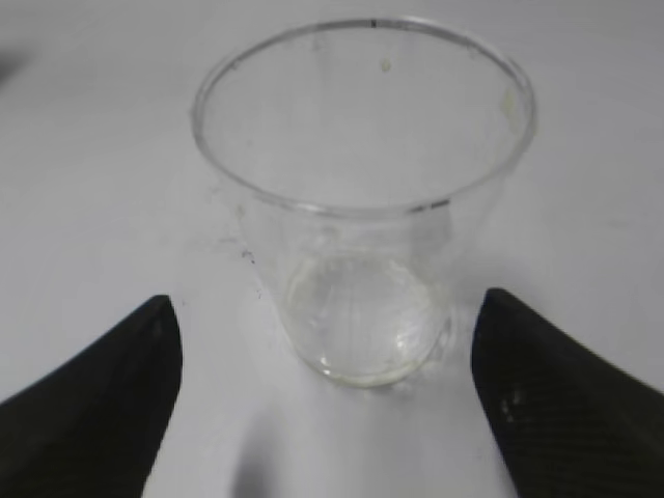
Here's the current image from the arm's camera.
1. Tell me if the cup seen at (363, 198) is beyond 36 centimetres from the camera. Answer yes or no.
no
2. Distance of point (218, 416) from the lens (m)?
0.154 metres
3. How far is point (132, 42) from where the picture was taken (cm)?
30.8 centimetres
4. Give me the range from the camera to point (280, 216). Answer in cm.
9.6 centimetres
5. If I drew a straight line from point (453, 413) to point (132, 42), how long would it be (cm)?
27.7 centimetres
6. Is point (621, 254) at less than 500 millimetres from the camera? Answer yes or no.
yes
